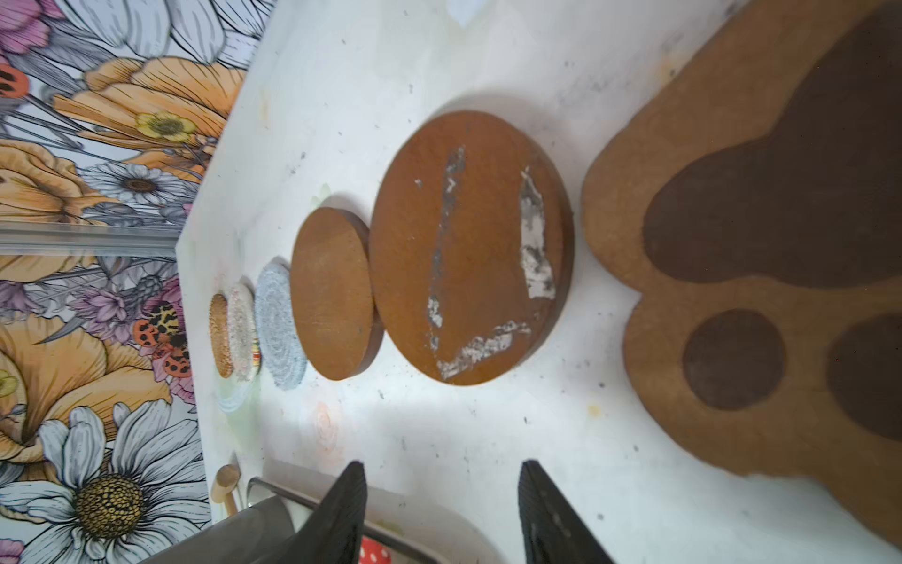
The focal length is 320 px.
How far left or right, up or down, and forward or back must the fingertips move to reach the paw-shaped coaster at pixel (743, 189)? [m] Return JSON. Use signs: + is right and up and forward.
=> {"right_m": 0.076, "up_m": 0.075, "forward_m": 0.018}
